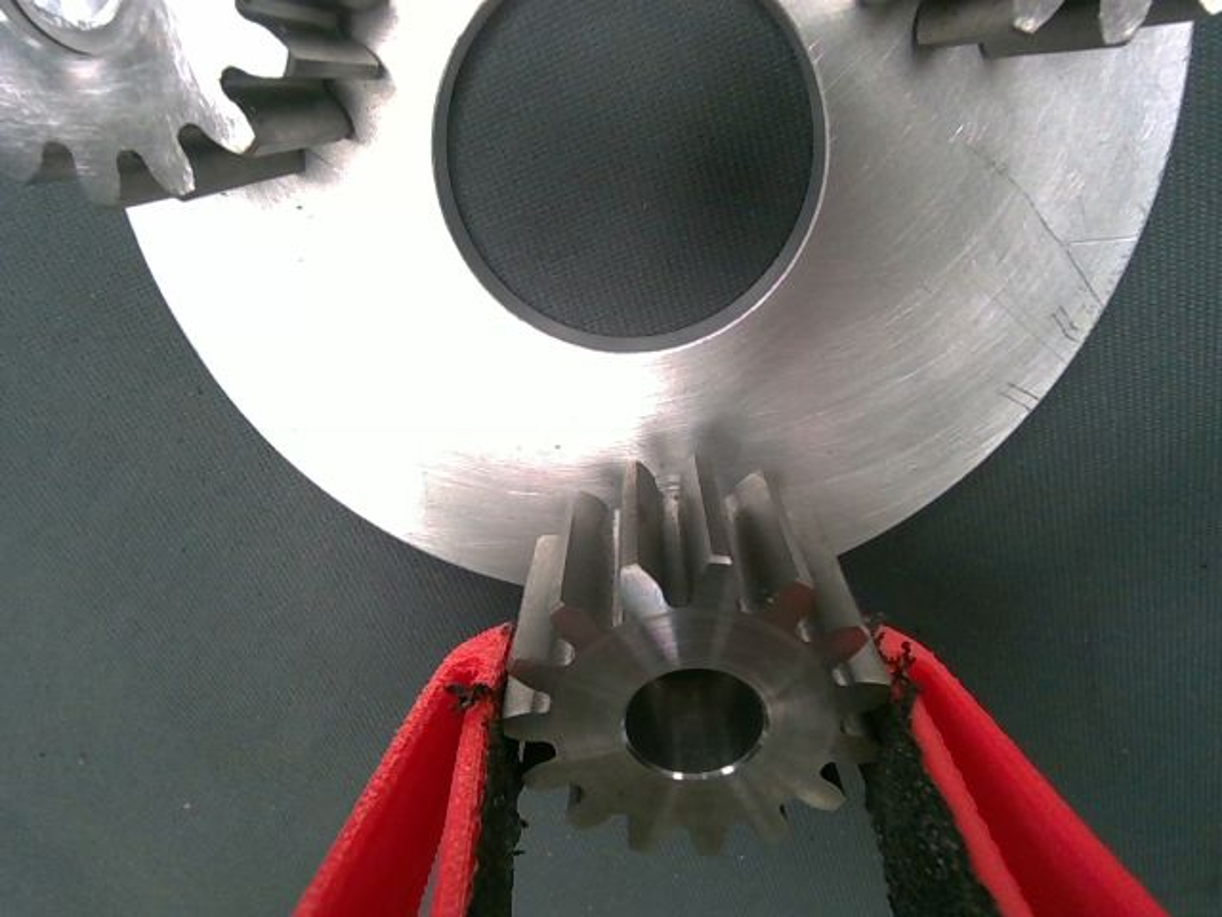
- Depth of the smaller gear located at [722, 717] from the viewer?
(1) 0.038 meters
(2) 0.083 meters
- (2) 0.083 meters
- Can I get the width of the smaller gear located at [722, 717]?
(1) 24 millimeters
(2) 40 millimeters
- (2) 40 millimeters
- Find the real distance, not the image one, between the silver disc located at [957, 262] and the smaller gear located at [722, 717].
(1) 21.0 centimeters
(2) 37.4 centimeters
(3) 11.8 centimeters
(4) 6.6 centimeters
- (4) 6.6 centimeters
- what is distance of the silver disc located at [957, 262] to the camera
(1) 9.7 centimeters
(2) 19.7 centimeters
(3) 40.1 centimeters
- (1) 9.7 centimeters
